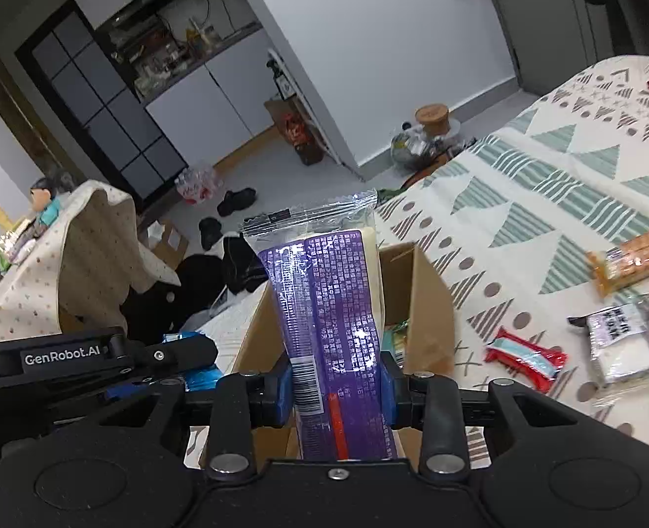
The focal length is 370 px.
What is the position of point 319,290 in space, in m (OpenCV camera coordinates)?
(-0.002, 0.009, 0.128)

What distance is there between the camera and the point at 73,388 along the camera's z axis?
0.120m

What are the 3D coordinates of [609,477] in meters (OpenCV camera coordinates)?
(0.048, 0.036, 0.040)

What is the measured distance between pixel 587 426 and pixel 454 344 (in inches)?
10.60

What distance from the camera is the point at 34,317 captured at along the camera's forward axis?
405 mm

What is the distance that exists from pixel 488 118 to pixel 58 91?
9.856ft

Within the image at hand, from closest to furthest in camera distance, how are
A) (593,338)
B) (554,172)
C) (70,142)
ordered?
(593,338) < (554,172) < (70,142)

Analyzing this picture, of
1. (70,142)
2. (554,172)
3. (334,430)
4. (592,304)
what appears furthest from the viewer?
(70,142)

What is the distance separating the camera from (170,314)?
126.0 centimetres

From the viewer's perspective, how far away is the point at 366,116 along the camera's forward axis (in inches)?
53.39

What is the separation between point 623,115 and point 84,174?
3.231 m

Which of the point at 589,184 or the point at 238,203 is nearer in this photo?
the point at 589,184

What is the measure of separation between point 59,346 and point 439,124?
1391 mm

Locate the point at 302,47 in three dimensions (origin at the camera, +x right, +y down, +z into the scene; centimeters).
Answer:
(-8.4, -76.7, 114.6)

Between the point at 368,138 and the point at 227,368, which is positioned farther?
the point at 368,138

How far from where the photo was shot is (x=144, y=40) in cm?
212.7

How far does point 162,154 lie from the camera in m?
2.722

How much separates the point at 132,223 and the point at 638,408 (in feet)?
3.059

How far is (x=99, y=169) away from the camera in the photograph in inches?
100.71

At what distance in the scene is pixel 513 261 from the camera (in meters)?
0.336

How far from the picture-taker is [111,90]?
7.524 feet

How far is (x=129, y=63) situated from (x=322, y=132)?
183.5 cm

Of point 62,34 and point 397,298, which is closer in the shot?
point 397,298
